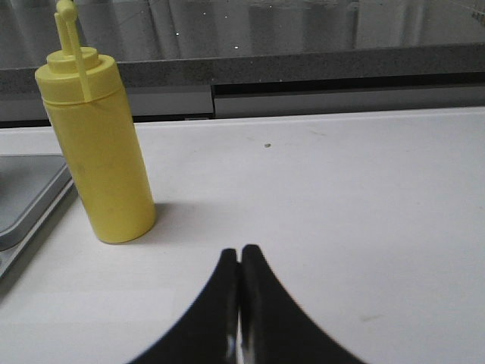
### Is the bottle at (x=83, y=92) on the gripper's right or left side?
Left for the bottle at (x=83, y=92).

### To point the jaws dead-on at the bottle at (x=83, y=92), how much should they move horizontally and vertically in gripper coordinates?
You'd move 11.8 centimetres left and 3.0 centimetres up.

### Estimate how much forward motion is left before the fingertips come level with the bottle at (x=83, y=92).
Something like 17.7 centimetres.

